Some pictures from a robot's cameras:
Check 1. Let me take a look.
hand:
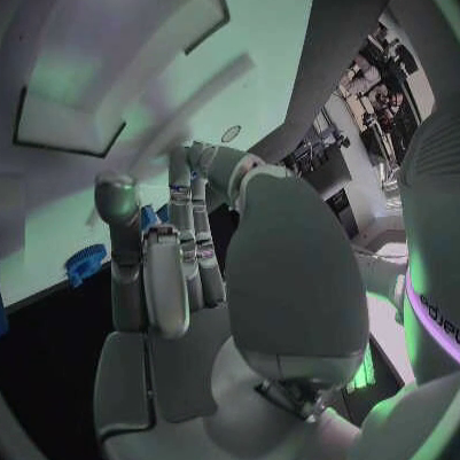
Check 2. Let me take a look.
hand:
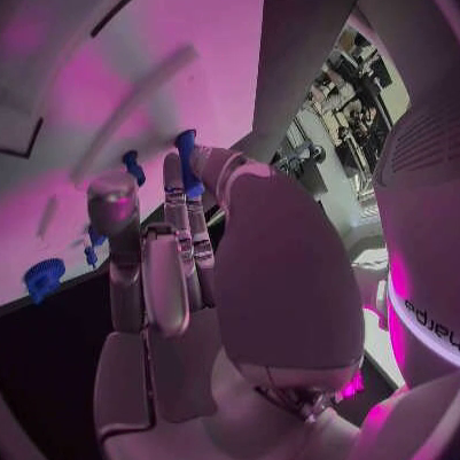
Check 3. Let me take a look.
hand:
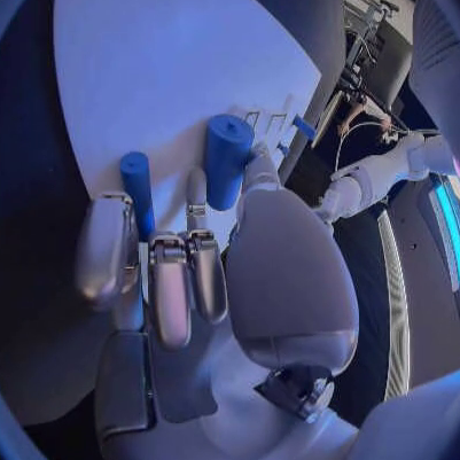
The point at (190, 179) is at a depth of 116 mm.
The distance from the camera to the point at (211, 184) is 119 mm.
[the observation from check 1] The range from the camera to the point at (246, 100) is 107 mm.
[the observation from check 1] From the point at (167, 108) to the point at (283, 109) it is 156 mm.
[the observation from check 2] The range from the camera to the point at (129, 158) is 89 mm.
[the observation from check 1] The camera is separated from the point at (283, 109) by 167 mm.
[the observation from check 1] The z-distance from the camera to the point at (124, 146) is 74 mm.
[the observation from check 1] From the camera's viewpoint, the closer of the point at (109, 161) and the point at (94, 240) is the point at (109, 161).
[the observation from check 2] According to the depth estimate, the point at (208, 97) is 102 mm from the camera.
